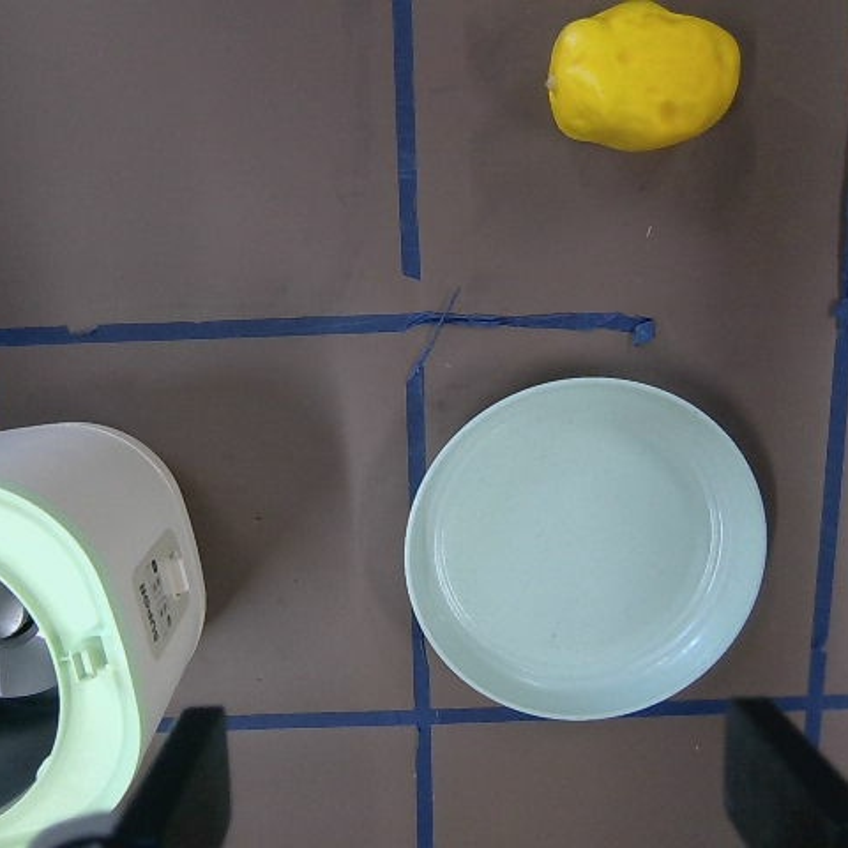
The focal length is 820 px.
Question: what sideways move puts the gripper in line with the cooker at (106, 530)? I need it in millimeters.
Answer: 138 mm to the left

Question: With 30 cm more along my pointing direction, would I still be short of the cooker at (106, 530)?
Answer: no

